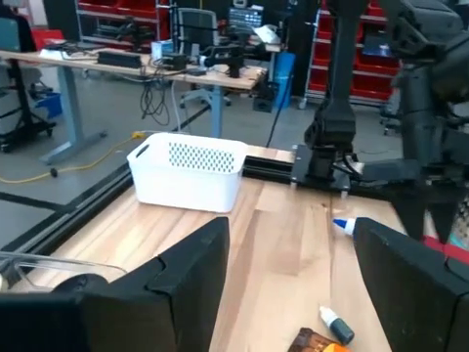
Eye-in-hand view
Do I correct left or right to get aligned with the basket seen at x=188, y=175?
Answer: left
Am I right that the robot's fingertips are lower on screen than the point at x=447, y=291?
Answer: no
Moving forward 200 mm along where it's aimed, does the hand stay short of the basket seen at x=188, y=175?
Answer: yes
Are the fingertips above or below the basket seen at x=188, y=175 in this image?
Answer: below
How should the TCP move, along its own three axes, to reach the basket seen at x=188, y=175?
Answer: 140 mm to the left, 119 mm down, 398 mm forward
